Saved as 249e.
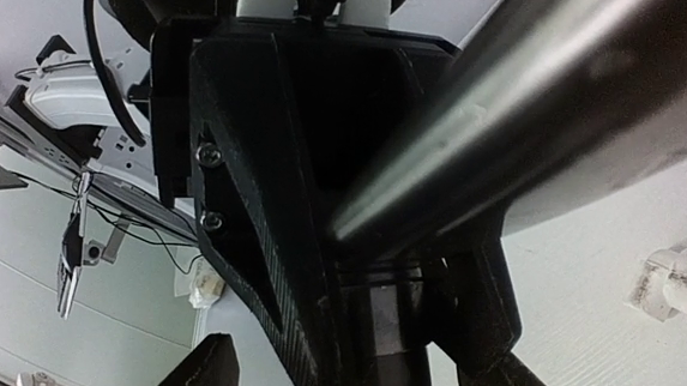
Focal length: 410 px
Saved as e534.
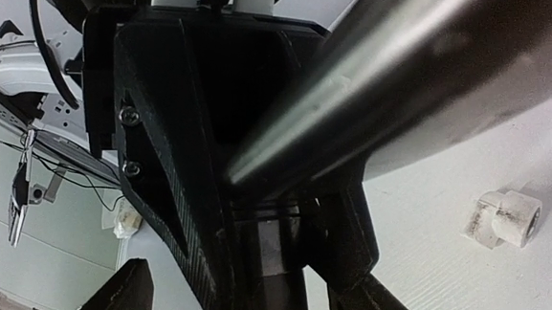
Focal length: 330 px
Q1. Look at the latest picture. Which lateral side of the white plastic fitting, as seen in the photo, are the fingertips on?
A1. left

